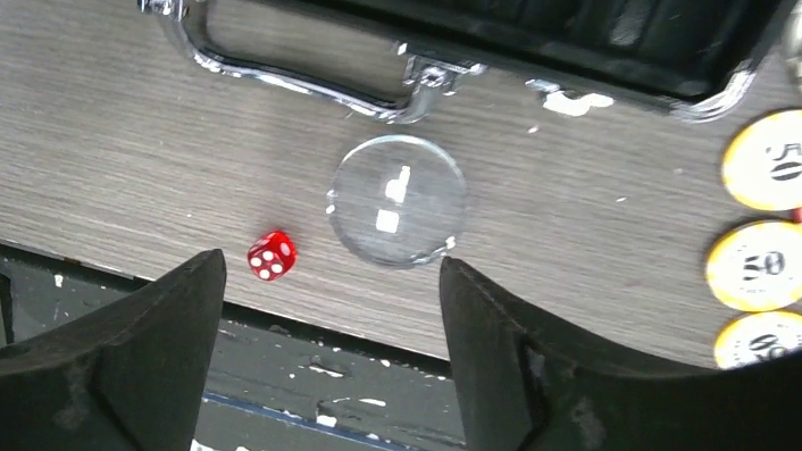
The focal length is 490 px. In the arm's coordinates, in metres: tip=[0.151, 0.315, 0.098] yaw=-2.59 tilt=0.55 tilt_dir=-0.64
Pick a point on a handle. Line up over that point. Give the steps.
Handle: pixel (431, 77)
Going straight down, the gripper lands at: (372, 182)
Gap right in the picture ≈ 0.025 m
Gap up in the picture ≈ 0.052 m
Picture right, in the arm's axes = (cos(yaw), sin(yaw)) = (cos(-2.59), sin(-2.59)) = (-0.852, -0.524)
Picture up, in the arm's axes = (-sin(yaw), cos(yaw)) = (0.524, -0.852)
Move = gap right * picture right + gap up * picture up = 0.025 * (-0.852, -0.524) + 0.052 * (0.524, -0.852) = (0.006, -0.057) m
Target = tip + move = (0.151, 0.315) + (0.006, -0.057) = (0.157, 0.258) m
Length of the move = sqrt(0.006^2 + (-0.057)^2) = 0.057 m
Already lined up (within 0.02 m)? 0.057 >= 0.02, so no
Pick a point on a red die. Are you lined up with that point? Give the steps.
Red die: pixel (270, 256)
Going straight down, the gripper lands at: (372, 182)
Gap right in the picture ≈ -0.045 m
Gap up in the picture ≈ -0.035 m
Picture right, in the arm's axes = (cos(yaw), sin(yaw)) = (cos(-2.59), sin(-2.59)) = (-0.852, -0.524)
Picture up, in the arm's axes = (-sin(yaw), cos(yaw)) = (0.524, -0.852)
Move = gap right * picture right + gap up * picture up = -0.045 * (-0.852, -0.524) + (-0.035) * (0.524, -0.852) = (0.020, 0.053) m
Target = tip + move = (0.151, 0.315) + (0.020, 0.053) = (0.171, 0.368) m
Length of the move = sqrt(0.020^2 + 0.053^2) = 0.057 m
Lined up (within 0.02 m)? 0.057 >= 0.02, so no
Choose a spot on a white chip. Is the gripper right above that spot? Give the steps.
White chip: pixel (769, 165)
Going straight down, the gripper lands at: (372, 182)
Gap right in the picture ≈ 0.156 m
Gap up in the picture ≈ 0.019 m
Picture right, in the arm's axes = (cos(yaw), sin(yaw)) = (cos(-2.59), sin(-2.59)) = (-0.852, -0.524)
Picture up, in the arm's axes = (-sin(yaw), cos(yaw)) = (0.524, -0.852)
Move = gap right * picture right + gap up * picture up = 0.156 * (-0.852, -0.524) + 0.019 * (0.524, -0.852) = (-0.123, -0.098) m
Target = tip + move = (0.151, 0.315) + (-0.123, -0.098) = (0.028, 0.217) m
Length of the move = sqrt((-0.123)^2 + (-0.098)^2) = 0.157 m
Lined up (within 0.02 m)? 0.157 >= 0.02, so no
